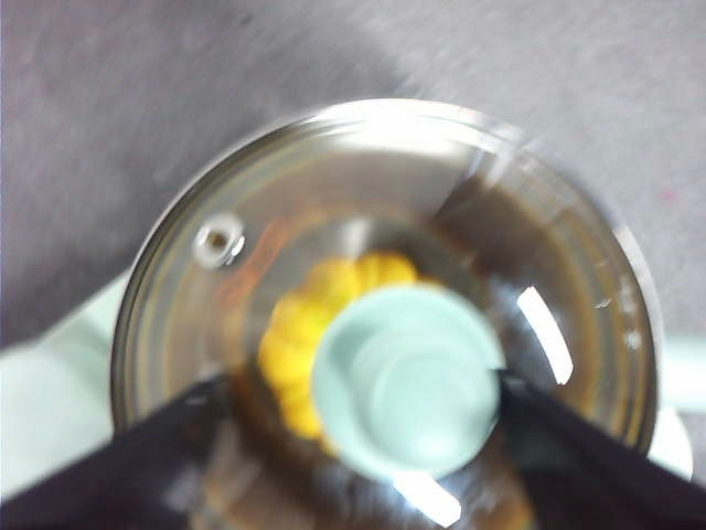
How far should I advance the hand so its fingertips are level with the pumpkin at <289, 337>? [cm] Roughly 4.7cm
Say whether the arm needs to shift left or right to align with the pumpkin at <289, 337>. Left
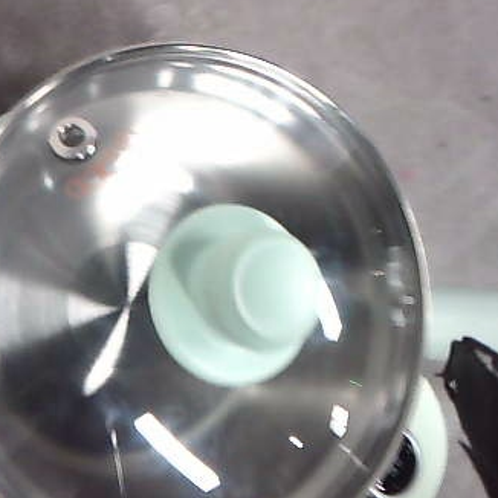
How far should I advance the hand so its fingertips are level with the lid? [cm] Roughly 5.6cm
